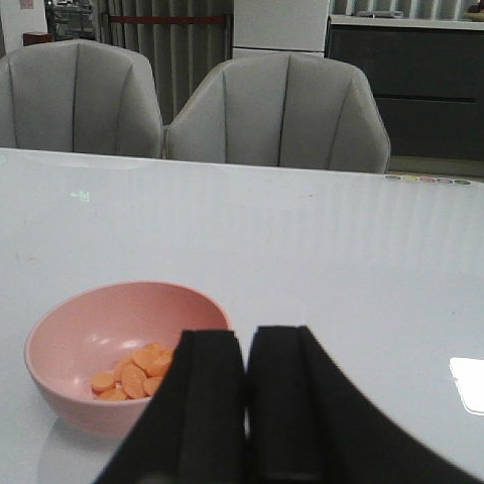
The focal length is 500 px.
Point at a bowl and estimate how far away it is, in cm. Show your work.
Pixel: (79, 340)
Opposite edges: (52, 409), (173, 283)
Size in the image = √((173 - 52)² + (409 - 283)²) = 175 px
True size ≈ 13.2 cm
Distance = focal length · true size / size in the image = 500 · 13.2 / 175 = 37.7 cm
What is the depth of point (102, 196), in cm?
73.7
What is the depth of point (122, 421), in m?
0.296
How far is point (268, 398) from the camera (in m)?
0.091
